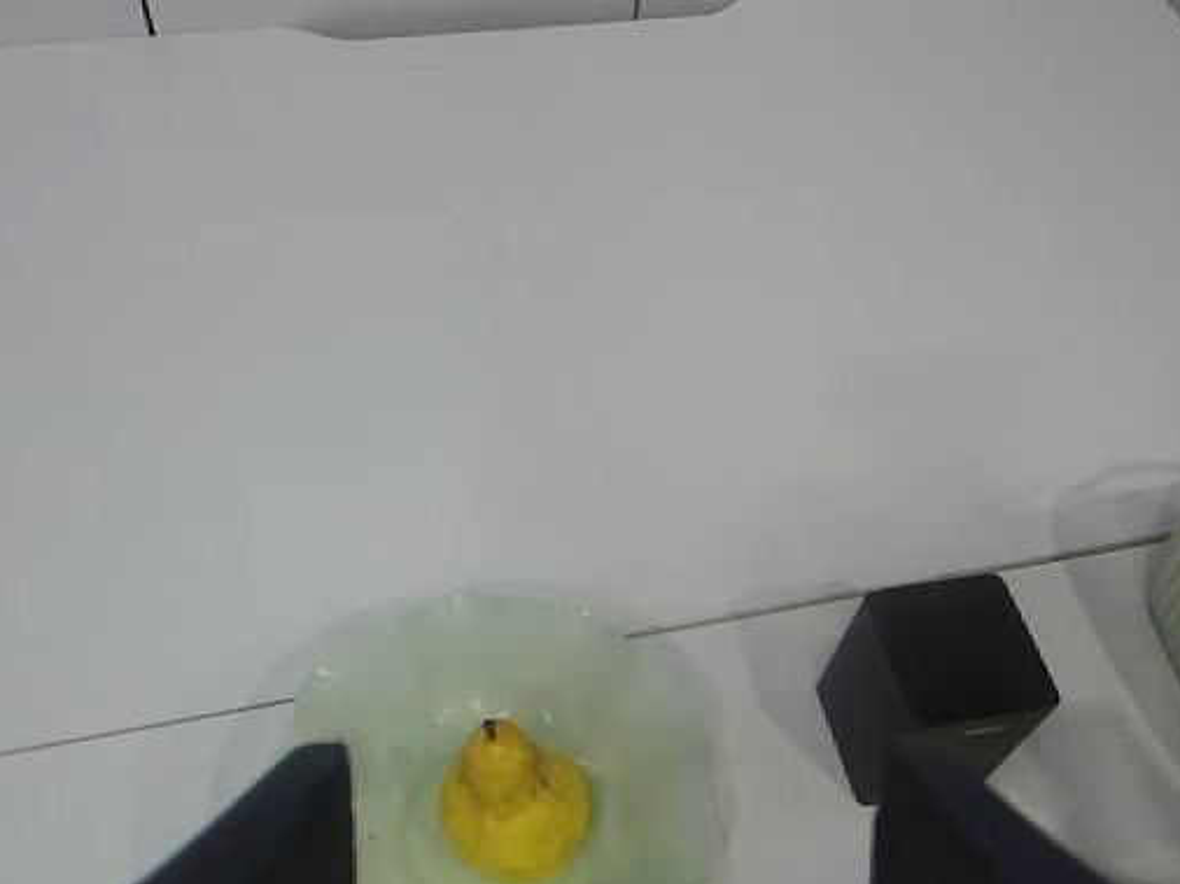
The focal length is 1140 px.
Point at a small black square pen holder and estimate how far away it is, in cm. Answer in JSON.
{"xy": [936, 663], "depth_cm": 54.8}
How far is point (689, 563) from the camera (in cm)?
69.1
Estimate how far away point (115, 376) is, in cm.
73.7
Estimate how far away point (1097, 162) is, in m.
0.931
